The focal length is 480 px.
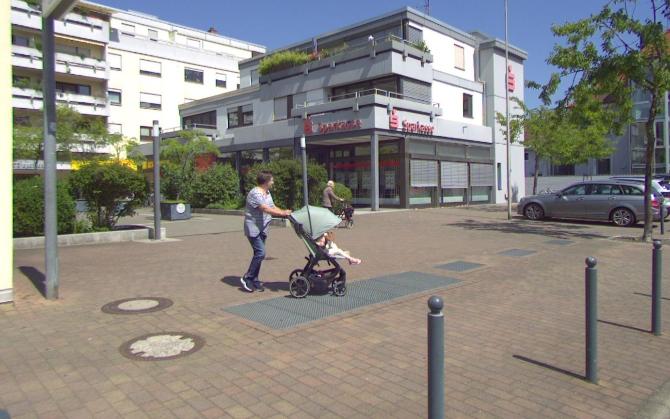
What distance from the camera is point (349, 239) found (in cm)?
1185

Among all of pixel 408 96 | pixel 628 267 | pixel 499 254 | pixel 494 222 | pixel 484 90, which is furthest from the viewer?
pixel 484 90

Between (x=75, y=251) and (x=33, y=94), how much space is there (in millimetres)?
27260

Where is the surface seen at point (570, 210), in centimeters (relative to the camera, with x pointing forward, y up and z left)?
(1709, -1, -811)

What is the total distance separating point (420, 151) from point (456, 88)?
565 cm

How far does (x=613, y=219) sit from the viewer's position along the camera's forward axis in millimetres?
17763

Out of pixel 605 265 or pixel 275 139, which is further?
pixel 275 139

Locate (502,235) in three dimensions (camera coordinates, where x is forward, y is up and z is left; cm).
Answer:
(1291, -65, -436)

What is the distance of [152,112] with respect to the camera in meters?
39.3

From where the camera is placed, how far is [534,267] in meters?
8.46

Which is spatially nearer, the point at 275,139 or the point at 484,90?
the point at 275,139

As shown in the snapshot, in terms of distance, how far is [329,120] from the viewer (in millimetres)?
22349

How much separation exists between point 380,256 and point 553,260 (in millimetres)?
3207

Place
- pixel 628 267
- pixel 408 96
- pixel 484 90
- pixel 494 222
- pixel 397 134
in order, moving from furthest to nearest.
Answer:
pixel 484 90, pixel 408 96, pixel 397 134, pixel 494 222, pixel 628 267

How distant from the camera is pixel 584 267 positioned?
850cm

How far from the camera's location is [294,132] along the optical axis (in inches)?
947

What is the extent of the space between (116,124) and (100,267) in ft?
109

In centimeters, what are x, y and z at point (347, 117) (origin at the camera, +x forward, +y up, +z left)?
(2158, 402, -57)

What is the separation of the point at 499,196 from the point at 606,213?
1246 cm

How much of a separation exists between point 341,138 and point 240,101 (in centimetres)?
1034

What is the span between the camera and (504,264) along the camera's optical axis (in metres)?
8.69

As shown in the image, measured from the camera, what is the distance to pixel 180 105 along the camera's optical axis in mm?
35249

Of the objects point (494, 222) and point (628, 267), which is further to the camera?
point (494, 222)
